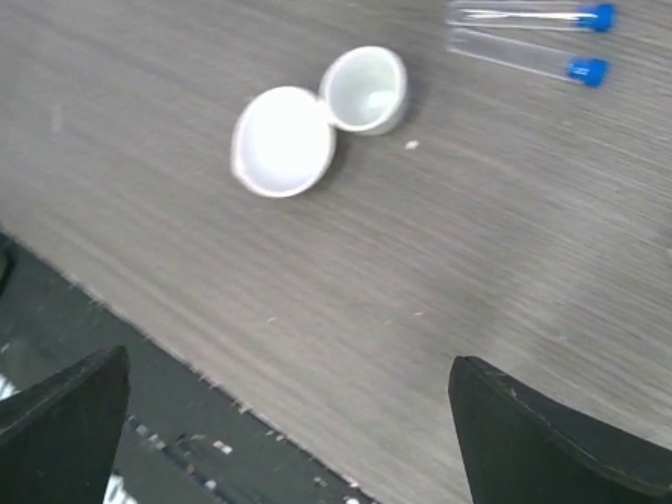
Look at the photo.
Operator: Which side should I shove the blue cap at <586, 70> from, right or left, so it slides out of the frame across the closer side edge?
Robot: Left
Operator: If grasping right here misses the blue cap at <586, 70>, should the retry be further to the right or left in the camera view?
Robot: Right
